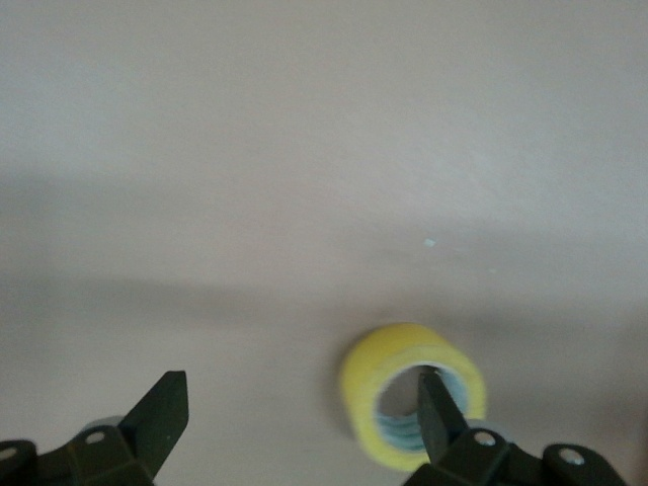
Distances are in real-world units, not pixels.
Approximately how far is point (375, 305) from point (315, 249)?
0.235ft

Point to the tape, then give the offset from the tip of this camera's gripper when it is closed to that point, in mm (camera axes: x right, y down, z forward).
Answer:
(369, 390), offset (41, 44, 127)

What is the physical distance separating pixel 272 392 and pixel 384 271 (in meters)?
0.140

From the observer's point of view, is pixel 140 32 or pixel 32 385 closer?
pixel 140 32

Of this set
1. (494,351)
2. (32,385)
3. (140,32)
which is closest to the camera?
(140,32)

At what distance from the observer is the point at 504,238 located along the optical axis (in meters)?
0.346

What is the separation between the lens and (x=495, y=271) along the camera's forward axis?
350mm

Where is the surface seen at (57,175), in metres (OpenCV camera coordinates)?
(-0.195, -0.052, 0.281)

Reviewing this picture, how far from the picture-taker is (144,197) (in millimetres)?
293

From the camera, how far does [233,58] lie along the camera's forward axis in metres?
0.288

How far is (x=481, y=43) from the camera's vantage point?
31.6 centimetres

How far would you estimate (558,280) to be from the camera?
1.187 feet

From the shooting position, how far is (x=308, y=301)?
327 millimetres

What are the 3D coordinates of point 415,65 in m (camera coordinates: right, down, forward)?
(0.070, -0.145, 0.311)

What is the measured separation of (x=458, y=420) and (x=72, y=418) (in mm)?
321

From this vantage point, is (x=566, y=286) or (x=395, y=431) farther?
(x=566, y=286)

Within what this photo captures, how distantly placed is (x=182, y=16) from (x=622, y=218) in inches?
16.22

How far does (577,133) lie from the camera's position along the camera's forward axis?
342mm
